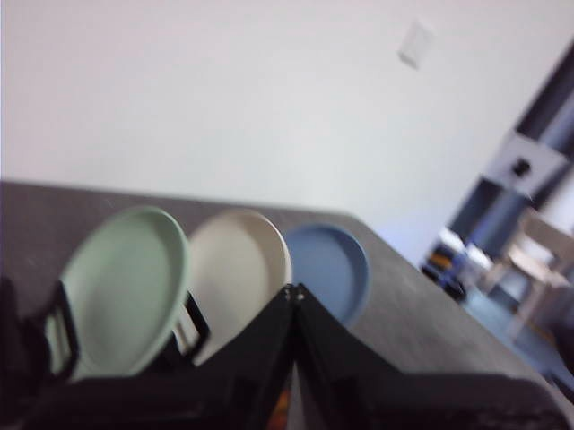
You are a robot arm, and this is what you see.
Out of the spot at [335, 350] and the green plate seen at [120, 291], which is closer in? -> The spot at [335, 350], it seems.
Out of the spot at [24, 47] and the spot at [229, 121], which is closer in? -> The spot at [24, 47], it seems.
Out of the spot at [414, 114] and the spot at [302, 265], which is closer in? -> The spot at [302, 265], it seems.
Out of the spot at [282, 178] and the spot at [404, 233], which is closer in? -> The spot at [282, 178], it seems.
